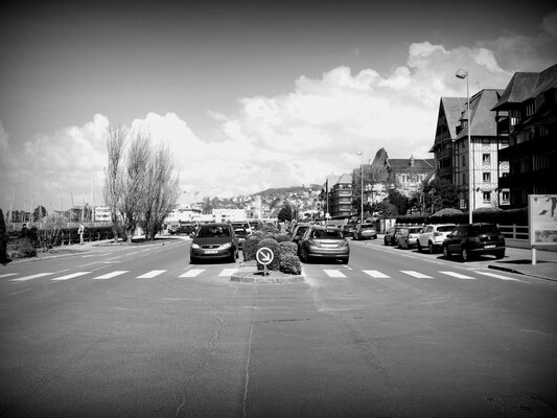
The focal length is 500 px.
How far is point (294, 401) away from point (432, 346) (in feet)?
10.0

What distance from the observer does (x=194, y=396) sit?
518 cm

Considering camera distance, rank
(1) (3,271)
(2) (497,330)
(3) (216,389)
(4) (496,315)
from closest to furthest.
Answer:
1. (3) (216,389)
2. (2) (497,330)
3. (4) (496,315)
4. (1) (3,271)

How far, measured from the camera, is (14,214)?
60.3 meters

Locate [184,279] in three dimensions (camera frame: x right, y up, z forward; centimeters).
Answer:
(-314, -235, 1673)

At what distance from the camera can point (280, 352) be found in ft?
22.9

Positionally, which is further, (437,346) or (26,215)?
(26,215)

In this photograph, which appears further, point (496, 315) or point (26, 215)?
point (26, 215)

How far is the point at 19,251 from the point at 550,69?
5458 centimetres

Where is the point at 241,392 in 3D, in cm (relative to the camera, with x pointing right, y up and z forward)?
(-39, -194, 531)

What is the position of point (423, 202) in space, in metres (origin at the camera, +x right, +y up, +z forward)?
(20.44, 0.95, 71.05)

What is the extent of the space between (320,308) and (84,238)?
156 ft

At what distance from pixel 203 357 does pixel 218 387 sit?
1266 millimetres

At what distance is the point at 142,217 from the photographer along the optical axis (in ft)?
177

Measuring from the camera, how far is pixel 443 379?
224 inches

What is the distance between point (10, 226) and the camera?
4488 centimetres

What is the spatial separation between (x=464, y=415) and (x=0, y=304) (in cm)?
1079

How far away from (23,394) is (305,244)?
1871cm

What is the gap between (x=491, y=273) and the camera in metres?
18.9

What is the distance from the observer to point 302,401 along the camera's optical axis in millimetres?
5026

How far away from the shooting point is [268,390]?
5.38 metres

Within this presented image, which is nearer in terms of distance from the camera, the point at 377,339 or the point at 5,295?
the point at 377,339

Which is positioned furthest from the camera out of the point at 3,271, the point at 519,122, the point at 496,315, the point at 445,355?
the point at 519,122
